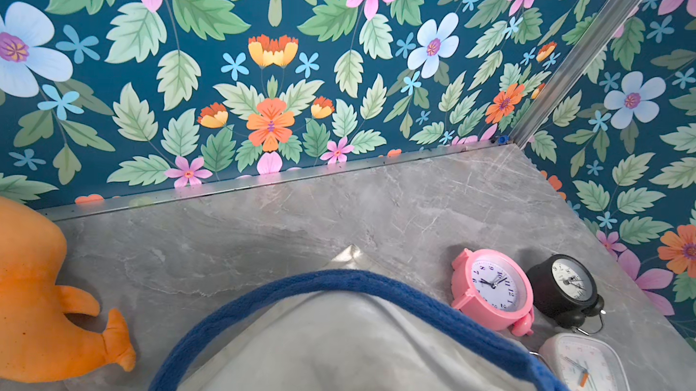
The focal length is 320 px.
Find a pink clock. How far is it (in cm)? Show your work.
Location: (493, 295)
Edge pixels: (452, 291), (532, 293)
Span in the image = sqrt((532 - 452)^2 + (293 - 291)^2) = 80 px
Real span ≈ 11.6 cm
Distance from the camera = focal length * real span / span in the image = 320 * 11.6 / 80 = 46.4 cm
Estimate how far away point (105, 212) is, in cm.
42.5
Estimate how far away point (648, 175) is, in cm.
60.1
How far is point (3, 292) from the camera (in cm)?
28.7
